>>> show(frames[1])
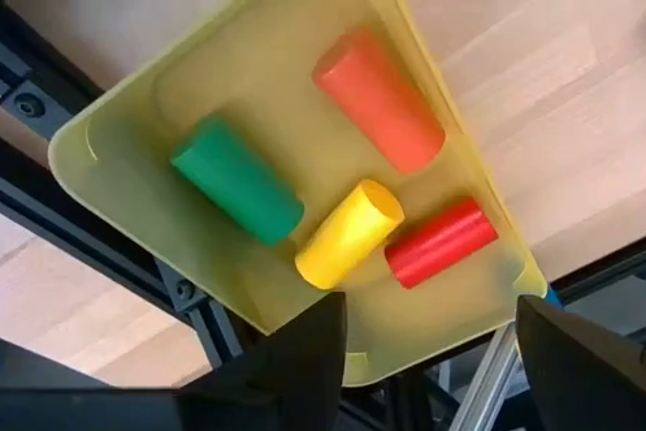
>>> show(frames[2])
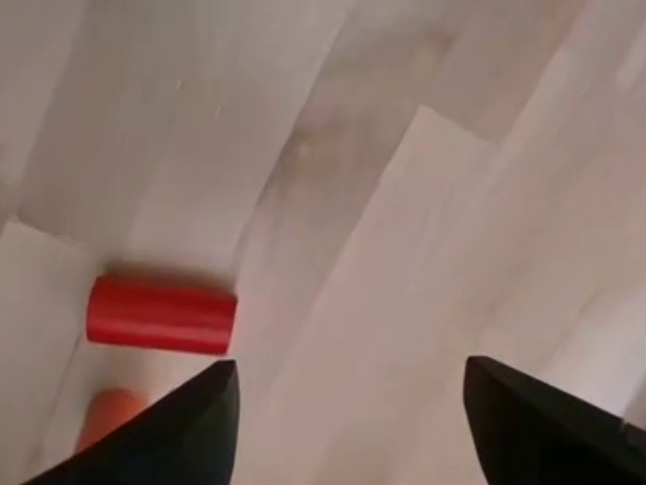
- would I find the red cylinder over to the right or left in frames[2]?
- Left.
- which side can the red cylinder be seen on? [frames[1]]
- Right.
